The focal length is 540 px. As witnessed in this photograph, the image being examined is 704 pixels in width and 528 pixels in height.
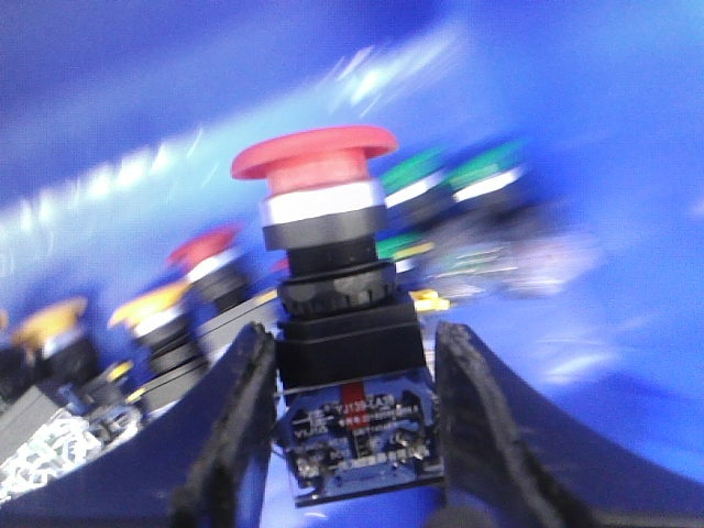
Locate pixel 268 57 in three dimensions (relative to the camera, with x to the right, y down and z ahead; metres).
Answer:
(-0.051, -0.110, 0.327)

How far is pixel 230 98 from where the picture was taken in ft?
1.06

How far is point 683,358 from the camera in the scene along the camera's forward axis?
0.23m

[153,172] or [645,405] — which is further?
[153,172]

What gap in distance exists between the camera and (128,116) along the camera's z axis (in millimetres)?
314

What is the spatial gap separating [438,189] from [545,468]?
242 mm

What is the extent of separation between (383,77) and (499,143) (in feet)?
0.30

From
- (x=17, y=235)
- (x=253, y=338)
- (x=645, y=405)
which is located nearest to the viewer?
(x=253, y=338)

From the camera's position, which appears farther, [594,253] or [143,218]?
[143,218]

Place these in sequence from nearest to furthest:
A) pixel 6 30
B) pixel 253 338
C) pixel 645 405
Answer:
pixel 253 338 < pixel 6 30 < pixel 645 405

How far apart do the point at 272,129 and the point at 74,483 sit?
0.28 meters

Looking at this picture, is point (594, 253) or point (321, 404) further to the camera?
point (594, 253)

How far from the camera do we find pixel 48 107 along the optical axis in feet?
0.93

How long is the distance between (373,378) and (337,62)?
0.839ft

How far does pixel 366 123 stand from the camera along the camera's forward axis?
32.9cm

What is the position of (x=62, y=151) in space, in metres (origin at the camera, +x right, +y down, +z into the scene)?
(-0.165, -0.050, 0.309)

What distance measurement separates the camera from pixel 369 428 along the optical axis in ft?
0.39

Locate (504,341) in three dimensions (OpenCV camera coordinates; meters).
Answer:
(0.089, 0.060, 0.317)

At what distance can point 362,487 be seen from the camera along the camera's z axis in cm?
12.2

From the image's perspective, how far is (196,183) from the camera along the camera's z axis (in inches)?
12.39

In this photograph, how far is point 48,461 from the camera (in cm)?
23.8
